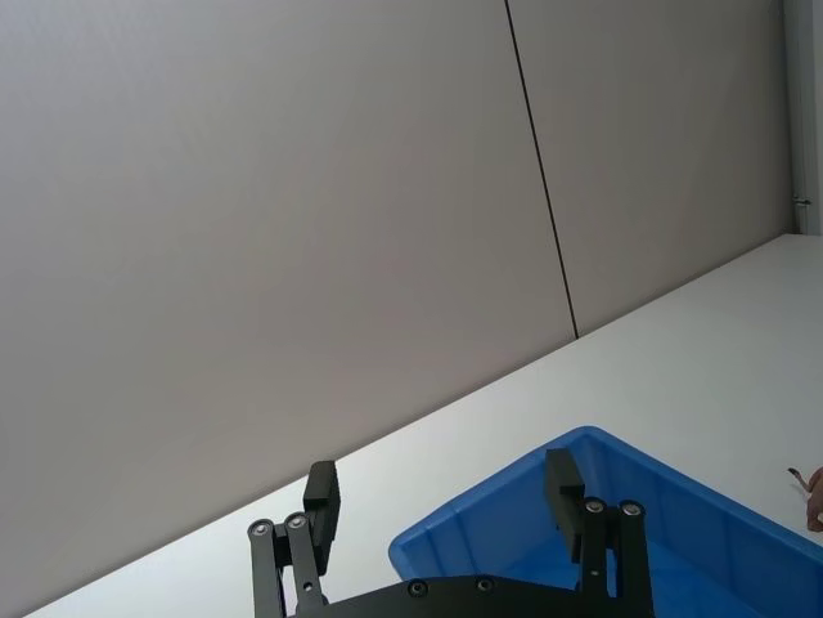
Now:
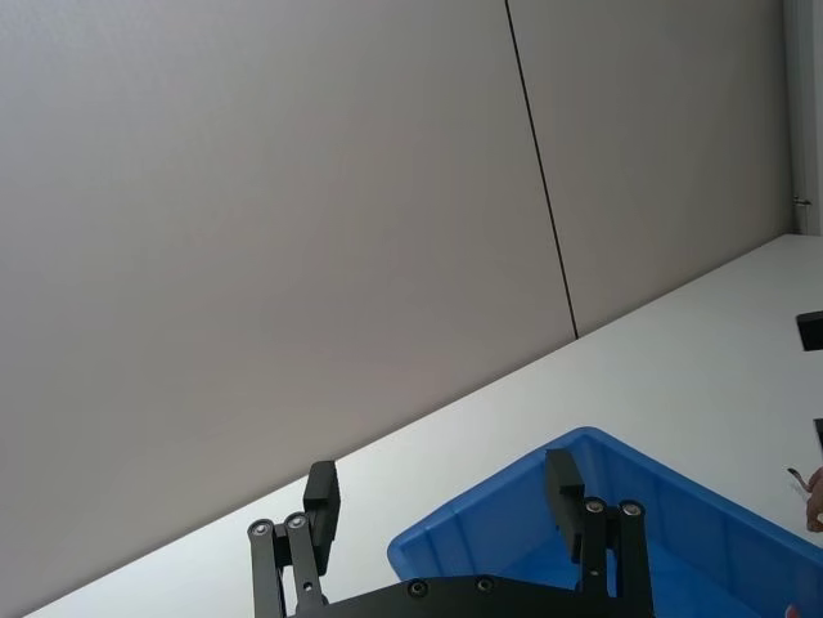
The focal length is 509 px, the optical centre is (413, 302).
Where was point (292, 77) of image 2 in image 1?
[292, 77]
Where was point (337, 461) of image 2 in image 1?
[337, 461]
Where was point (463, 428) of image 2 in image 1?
[463, 427]
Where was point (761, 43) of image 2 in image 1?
[761, 42]
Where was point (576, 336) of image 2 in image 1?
[576, 336]
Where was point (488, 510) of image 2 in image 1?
[488, 510]
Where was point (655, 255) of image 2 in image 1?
[655, 255]
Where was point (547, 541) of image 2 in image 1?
[547, 540]
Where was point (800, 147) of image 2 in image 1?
[800, 147]
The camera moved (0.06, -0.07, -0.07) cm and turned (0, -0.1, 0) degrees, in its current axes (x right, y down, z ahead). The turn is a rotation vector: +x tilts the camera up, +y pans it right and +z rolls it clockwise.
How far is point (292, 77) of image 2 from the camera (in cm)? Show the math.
Same point in image 1: (292, 77)
Lens distortion: small
Corrected for the turn = (292, 77) rotated by (0, 0.1, 0) degrees = (293, 77)
Parallax in x = 293 − 292 = 1 px, too small to triangulate
Estimated depth ≈ 48.5 cm
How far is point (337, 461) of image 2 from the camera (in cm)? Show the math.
Same point in image 1: (337, 461)
Lens distortion: small
Corrected for the turn = (337, 461) rotated by (0, 0.1, 0) degrees = (338, 461)
Parallax in x = 338 − 337 = 1 px, too small to triangulate
Estimated depth ≈ 56.0 cm
